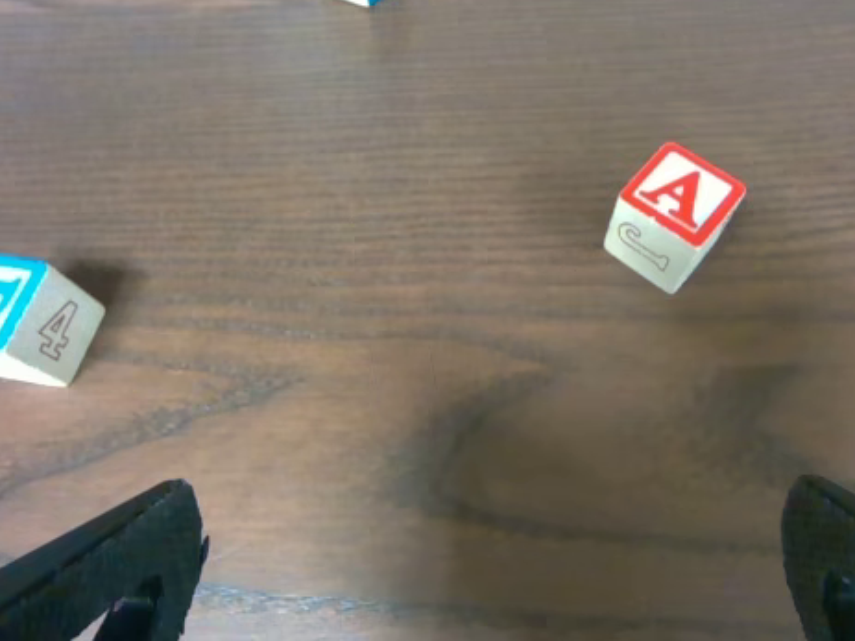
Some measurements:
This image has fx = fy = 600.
**Could you work out how far sideways the hand must move to line up with the block seen at x=10, y=318, in millimeters? No need to be exact. Reply in plain English.**
135 millimetres left to line up with the block seen at x=10, y=318.

**Depth to the block seen at x=10, y=318, please. (in millimeters) No need to be exact. Answer in a sentence.**
It's about 169 millimetres away.

